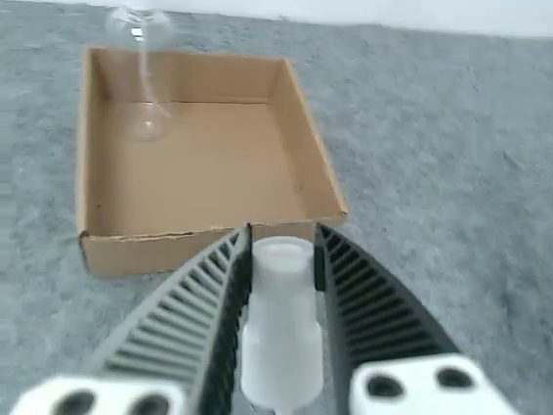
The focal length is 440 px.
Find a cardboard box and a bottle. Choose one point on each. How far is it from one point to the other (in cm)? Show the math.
Cardboard box: at (241, 158), depth ~ 37.0 cm
Bottle: at (140, 30), depth ~ 27.2 cm
Difference in the image plane ~ 8.6 cm
Depth difference = 37.0 - 27.2 = 9.8 cm
Distance = sqrt(difference in the image plane**2 + depth difference**2) = sqrt(8.6**2 + 9.8**2) = 13.0 cm
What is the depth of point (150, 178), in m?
0.334
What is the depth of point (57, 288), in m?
0.266
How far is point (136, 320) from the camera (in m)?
0.091
